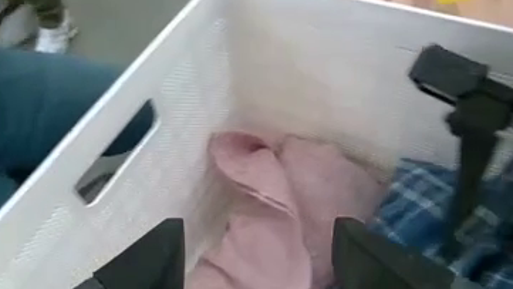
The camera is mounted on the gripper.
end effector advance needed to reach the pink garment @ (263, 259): 188 mm
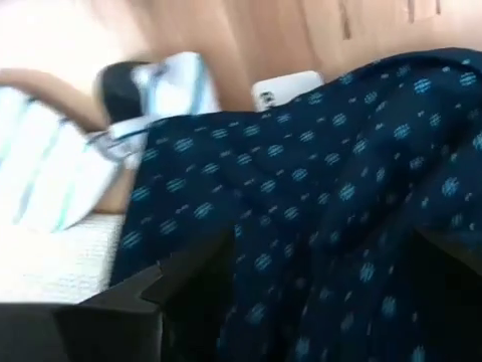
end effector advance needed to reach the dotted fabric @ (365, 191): 16 mm
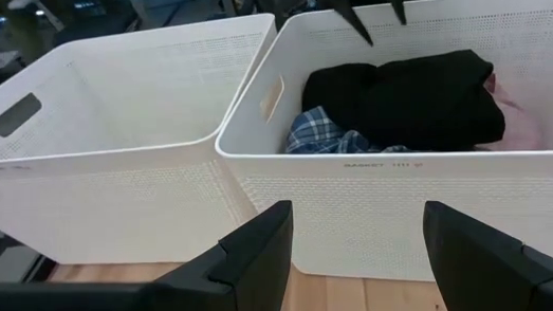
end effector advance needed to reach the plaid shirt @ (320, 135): 289 mm
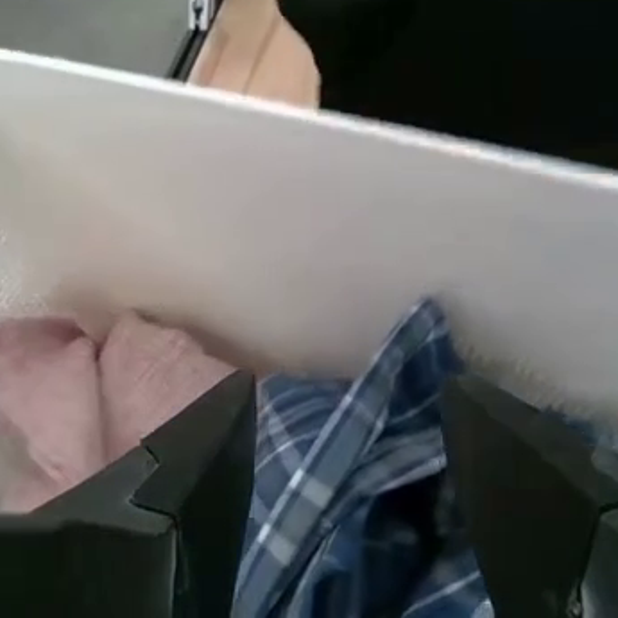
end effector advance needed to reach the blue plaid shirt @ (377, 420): 56 mm
